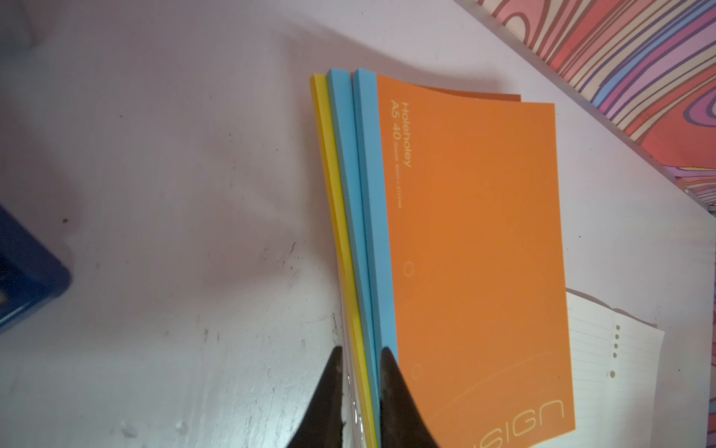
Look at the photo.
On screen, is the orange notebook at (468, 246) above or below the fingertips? above
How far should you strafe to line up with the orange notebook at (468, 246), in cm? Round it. right: 6 cm
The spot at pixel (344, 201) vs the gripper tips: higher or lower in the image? higher
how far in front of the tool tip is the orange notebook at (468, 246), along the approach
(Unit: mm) approx. 57 mm
